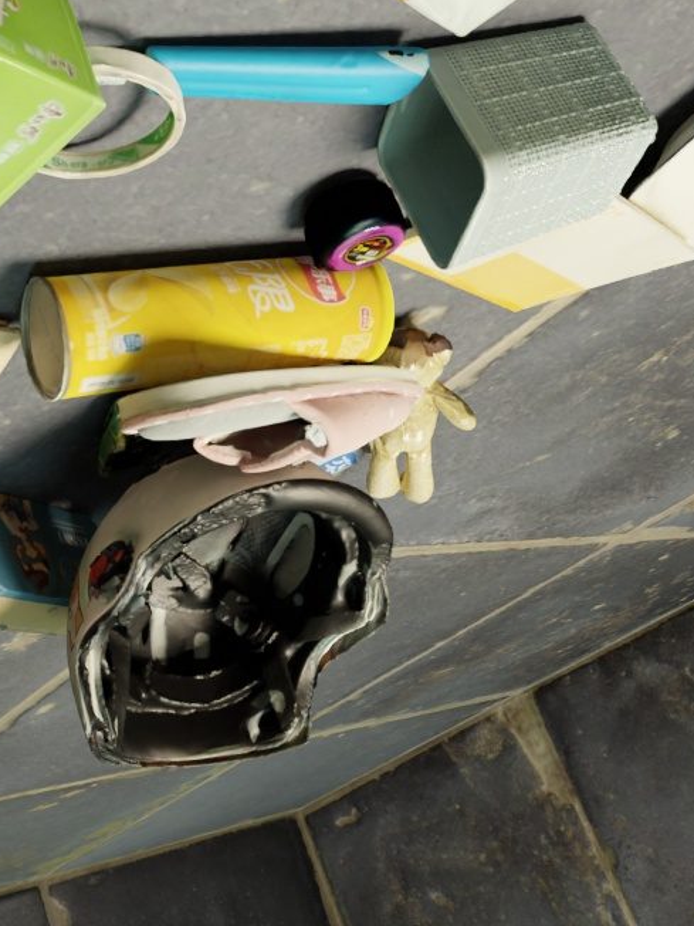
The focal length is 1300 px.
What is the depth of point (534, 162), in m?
0.645
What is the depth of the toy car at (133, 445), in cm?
90.4
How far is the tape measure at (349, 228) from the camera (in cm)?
75.3
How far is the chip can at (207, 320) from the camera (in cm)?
76.2
